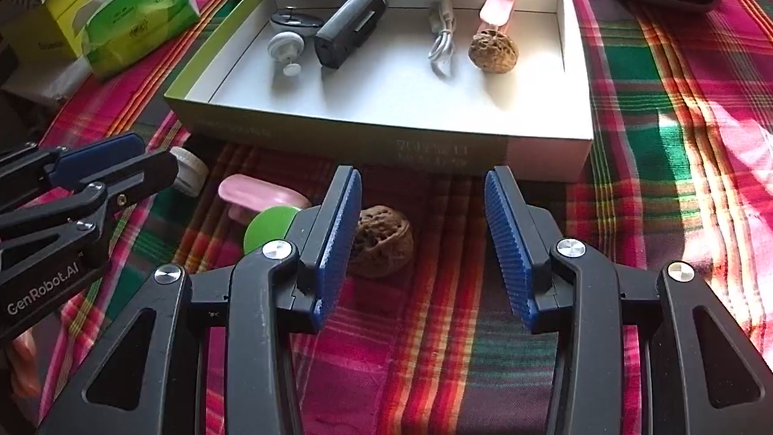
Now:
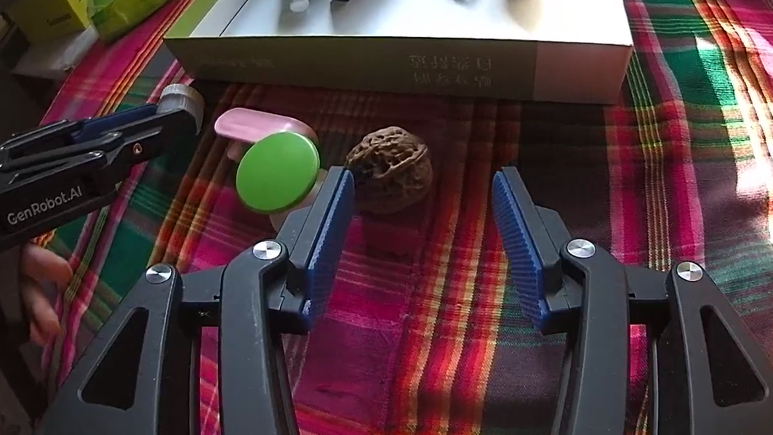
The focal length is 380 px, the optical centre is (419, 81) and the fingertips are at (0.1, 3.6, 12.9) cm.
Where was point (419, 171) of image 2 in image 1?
[403, 245]
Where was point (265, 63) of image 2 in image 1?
[262, 132]
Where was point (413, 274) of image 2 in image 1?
[397, 327]
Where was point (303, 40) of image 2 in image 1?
[299, 119]
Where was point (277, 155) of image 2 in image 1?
[278, 225]
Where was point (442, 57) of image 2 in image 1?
[424, 143]
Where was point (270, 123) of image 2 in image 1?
[270, 192]
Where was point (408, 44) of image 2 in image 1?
[395, 131]
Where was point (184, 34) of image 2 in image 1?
[182, 95]
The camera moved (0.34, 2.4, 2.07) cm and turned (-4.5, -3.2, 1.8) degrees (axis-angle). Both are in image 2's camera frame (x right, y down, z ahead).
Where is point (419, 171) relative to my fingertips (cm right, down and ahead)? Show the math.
Same point in image 1: (403, 245)
Lens distortion: too large to triangulate
Depth: about 12.8 cm
Right of the camera = (x - centre x) * depth / focal length = (419 - 419) * 12.8 / 380 = 0.0 cm
Down from the camera = (y - centre y) * depth / focal length = (171 - 81) * 12.8 / 380 = 3.0 cm
Offset = (right, down, depth) - fingertips = (0.0, 3.0, 12.8) - (0.1, 3.6, 12.9) = (-0.1, -0.6, -0.1) cm
Would the fingertips close on that exact spot? yes
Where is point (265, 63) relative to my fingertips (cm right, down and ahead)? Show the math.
Same point in image 1: (262, 132)
Lens distortion: too large to triangulate
Depth: about 17.9 cm
Right of the camera: about -7.7 cm
Down from the camera: about -0.9 cm
Offset = (right, down, depth) - fingertips = (-7.7, -0.9, 17.9) - (0.1, 3.6, 12.9) = (-7.8, -4.5, 5.0) cm
Would the fingertips close on that exact spot? no
